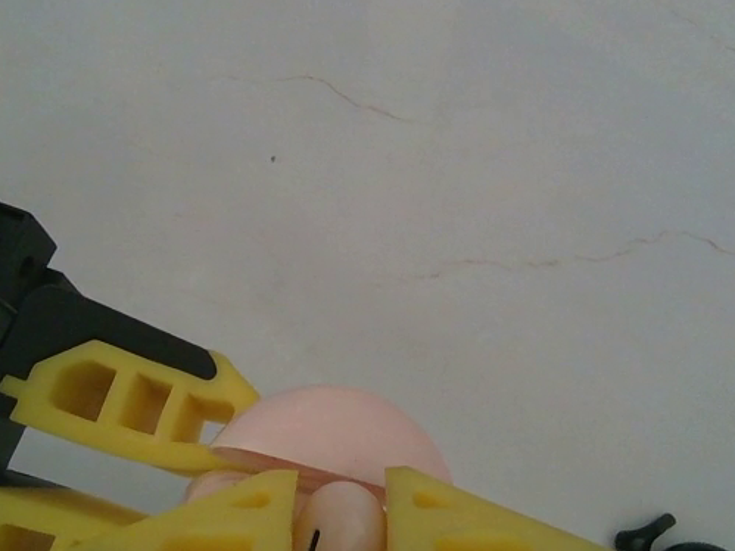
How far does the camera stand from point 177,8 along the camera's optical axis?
391 mm

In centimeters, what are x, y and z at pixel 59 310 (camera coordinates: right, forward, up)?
(-6.0, 10.8, -0.7)

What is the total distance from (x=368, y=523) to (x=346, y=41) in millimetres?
360

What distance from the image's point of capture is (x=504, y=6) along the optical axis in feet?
1.378

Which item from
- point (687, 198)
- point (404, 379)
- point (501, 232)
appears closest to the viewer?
point (404, 379)

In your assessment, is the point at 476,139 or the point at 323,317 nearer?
the point at 323,317

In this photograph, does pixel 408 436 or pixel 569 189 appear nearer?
pixel 408 436

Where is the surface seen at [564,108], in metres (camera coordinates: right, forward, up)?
(0.125, 0.378, 0.107)

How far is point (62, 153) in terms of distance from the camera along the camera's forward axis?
32.4cm

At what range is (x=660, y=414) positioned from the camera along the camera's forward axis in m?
0.286

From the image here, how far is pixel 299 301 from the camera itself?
29.5 cm

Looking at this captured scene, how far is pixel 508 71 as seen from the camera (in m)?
0.389

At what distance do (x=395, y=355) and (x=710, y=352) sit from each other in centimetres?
16.3

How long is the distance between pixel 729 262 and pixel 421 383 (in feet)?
0.631

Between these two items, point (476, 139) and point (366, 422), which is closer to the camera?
point (366, 422)

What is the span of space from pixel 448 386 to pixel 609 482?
0.274 ft

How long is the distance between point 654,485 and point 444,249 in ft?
0.495

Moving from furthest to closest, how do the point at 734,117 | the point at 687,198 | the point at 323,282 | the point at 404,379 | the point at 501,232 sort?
1. the point at 734,117
2. the point at 687,198
3. the point at 501,232
4. the point at 323,282
5. the point at 404,379

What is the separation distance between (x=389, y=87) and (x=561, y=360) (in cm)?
19.8

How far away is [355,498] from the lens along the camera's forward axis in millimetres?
87

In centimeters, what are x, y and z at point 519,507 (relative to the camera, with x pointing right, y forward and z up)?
(6.7, 25.8, -10.3)

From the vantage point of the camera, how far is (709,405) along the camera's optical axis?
291 mm

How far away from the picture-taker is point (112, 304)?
28.4 cm
